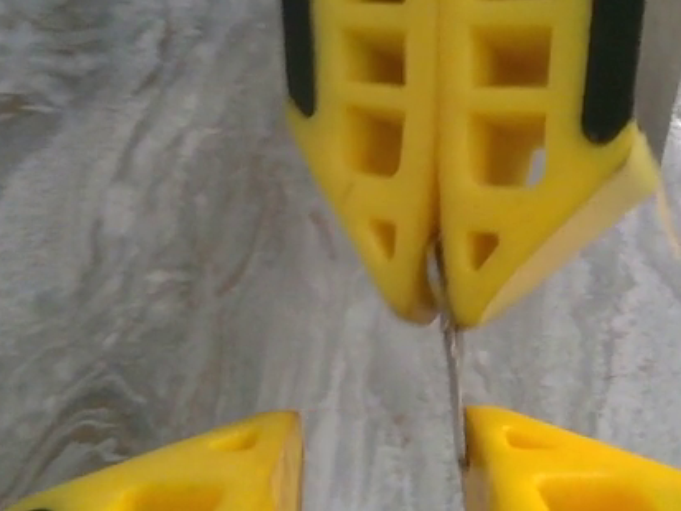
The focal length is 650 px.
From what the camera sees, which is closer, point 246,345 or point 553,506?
point 553,506

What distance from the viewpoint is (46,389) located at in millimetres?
272

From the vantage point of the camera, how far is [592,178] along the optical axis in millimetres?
77

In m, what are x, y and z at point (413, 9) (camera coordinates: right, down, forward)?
(0.009, -0.032, 0.082)

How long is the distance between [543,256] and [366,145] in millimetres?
31

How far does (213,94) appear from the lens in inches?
11.29

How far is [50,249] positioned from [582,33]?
10.43 inches

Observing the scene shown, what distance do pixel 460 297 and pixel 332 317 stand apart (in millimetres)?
163

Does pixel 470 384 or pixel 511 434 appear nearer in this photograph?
pixel 511 434

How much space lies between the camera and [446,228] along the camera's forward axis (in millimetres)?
90

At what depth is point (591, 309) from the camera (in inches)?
9.21

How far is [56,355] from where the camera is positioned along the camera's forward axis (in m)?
0.275

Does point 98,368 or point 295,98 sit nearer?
point 295,98

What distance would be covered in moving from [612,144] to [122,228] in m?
0.242

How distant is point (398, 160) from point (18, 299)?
23.6cm

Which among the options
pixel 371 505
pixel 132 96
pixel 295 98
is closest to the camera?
pixel 295 98

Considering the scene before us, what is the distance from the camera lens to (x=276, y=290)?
261 mm

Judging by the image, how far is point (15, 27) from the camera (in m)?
0.319

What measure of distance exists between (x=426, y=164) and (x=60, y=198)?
24.5 centimetres

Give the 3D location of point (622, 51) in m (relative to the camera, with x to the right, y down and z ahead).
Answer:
(0.032, -0.023, 0.070)

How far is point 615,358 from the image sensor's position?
0.750 ft

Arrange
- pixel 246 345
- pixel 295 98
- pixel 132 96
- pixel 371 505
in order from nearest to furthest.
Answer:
pixel 295 98 < pixel 371 505 < pixel 246 345 < pixel 132 96

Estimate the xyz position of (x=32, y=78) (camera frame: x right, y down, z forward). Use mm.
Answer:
(-148, -85, 310)
